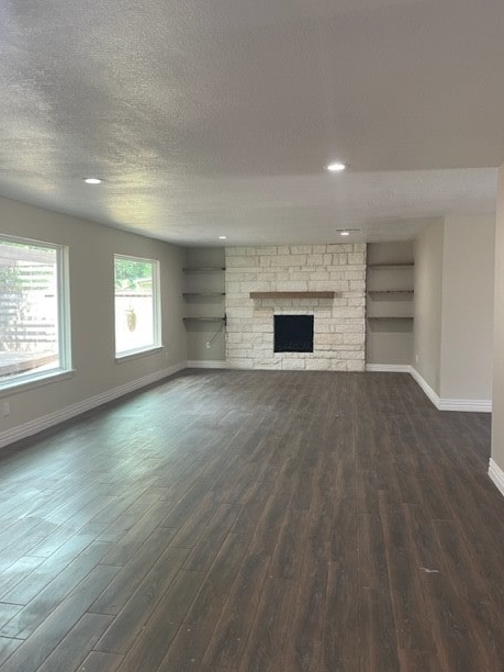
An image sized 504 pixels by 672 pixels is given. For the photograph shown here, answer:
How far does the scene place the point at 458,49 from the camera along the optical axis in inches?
76.5

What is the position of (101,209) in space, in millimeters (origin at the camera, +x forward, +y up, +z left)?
(5384, 1312, 1557)

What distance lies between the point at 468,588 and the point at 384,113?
90.8 inches

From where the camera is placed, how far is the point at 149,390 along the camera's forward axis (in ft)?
24.8

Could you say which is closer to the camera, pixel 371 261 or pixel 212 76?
pixel 212 76

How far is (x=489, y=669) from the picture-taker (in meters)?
1.90

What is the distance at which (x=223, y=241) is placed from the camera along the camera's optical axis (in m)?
8.58

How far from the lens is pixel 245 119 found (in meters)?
2.68

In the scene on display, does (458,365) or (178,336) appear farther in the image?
(178,336)

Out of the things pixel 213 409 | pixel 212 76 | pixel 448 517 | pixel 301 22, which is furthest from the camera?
pixel 213 409

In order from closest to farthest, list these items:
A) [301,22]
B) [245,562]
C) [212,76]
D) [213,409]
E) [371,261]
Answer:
[301,22], [212,76], [245,562], [213,409], [371,261]

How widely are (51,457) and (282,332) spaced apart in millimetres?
5770

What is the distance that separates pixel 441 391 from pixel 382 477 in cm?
257

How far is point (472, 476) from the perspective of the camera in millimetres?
3926

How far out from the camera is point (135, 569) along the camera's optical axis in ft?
8.50

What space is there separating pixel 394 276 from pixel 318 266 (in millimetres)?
1337

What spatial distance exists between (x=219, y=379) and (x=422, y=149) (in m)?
5.82

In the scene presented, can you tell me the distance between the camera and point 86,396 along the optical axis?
623cm

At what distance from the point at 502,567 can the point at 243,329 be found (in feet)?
23.9

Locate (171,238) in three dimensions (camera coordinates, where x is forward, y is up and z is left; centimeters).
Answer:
(818, 153, 126)

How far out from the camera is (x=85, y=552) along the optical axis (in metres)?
2.76

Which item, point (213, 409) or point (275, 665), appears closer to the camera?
point (275, 665)

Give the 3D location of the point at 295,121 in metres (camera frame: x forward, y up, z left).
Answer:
(2.71, 1.12, -0.23)
